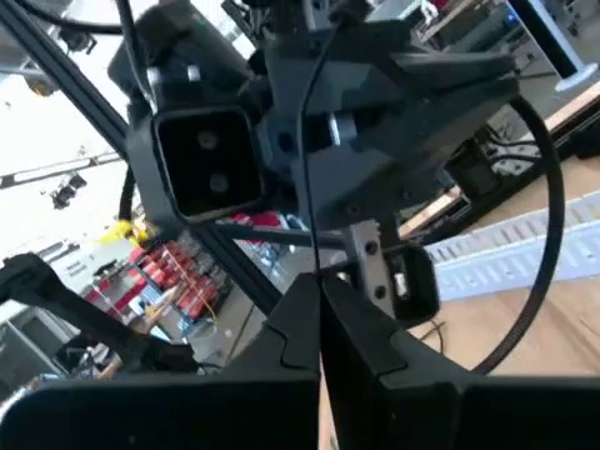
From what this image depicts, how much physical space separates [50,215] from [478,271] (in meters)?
4.29

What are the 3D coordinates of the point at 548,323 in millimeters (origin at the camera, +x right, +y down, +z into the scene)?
(202, 80, 333)

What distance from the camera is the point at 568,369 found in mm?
286

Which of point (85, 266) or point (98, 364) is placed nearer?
point (98, 364)

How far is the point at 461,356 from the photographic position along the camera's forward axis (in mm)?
371

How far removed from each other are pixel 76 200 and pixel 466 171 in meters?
4.17

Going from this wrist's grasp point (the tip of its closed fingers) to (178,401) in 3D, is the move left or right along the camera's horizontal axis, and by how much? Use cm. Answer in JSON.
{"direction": "left", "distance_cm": 1.7}

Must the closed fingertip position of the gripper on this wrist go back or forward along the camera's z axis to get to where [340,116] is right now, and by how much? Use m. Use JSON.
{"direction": "forward", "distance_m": 0.032}

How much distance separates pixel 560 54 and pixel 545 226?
3.68 m

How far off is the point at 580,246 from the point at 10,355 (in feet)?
13.44

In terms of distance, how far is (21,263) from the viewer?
0.55 metres

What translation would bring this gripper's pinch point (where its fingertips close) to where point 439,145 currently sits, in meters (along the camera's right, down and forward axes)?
(0.037, -0.043, 0.020)

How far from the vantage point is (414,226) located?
65.6 cm

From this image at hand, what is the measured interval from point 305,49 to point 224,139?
0.05m

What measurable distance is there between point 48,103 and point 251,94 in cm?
382.1

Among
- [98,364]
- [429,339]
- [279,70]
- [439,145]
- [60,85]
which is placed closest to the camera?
[439,145]

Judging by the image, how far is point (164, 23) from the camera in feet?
0.68

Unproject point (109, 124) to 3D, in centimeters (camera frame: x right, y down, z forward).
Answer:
(-28.2, -14.9, 58.5)

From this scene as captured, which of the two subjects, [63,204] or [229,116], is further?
[63,204]

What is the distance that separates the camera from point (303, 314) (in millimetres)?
77

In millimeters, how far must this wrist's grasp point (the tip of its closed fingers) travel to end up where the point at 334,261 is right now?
71

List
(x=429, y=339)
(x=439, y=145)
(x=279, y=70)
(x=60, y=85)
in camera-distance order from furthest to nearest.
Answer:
1. (x=60, y=85)
2. (x=429, y=339)
3. (x=279, y=70)
4. (x=439, y=145)

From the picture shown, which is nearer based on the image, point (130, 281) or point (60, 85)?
point (60, 85)

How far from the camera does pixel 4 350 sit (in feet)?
10.71

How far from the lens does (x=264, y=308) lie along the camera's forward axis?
2.112 feet

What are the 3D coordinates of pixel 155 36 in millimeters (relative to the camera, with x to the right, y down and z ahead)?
(-75, -98, 206)

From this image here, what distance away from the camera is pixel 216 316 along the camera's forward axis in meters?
4.01
